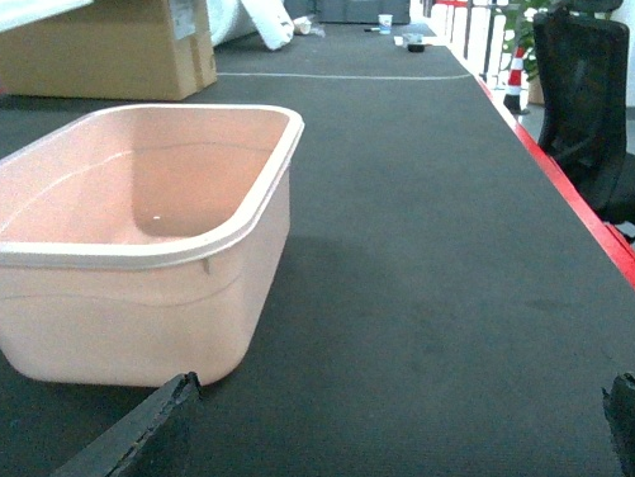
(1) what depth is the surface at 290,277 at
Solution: Its depth is about 55.1 centimeters.
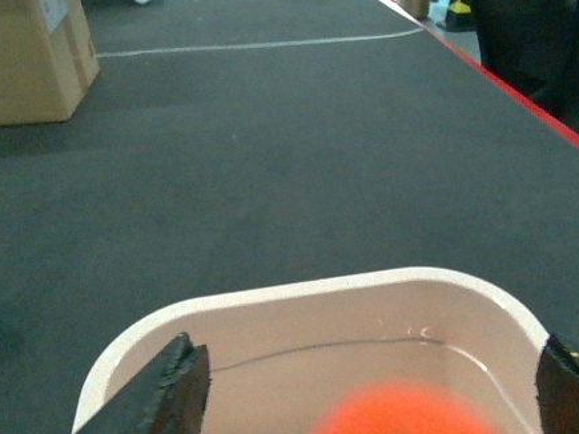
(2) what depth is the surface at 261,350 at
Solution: Its depth is about 31.3 centimeters.
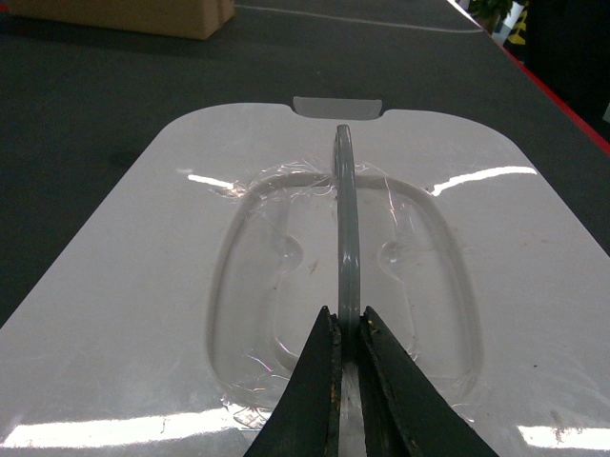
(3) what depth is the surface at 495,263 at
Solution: Its depth is about 15.5 centimeters.
